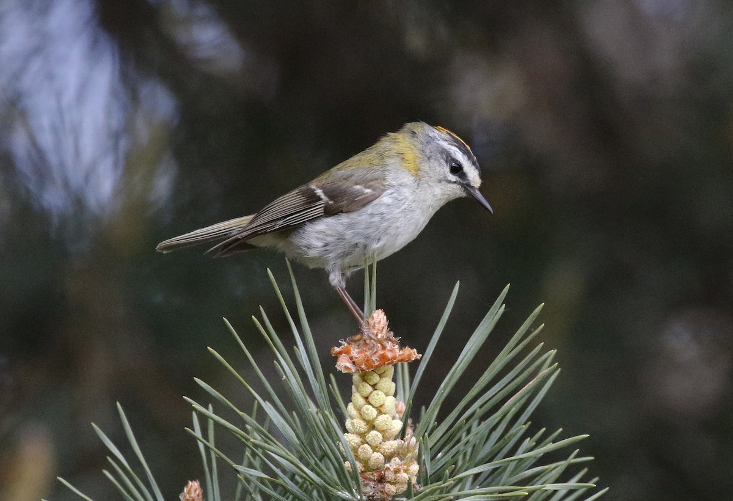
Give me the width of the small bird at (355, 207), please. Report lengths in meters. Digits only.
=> 0.042
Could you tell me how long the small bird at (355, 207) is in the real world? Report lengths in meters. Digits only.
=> 0.087
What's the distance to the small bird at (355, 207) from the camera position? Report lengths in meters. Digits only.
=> 0.273
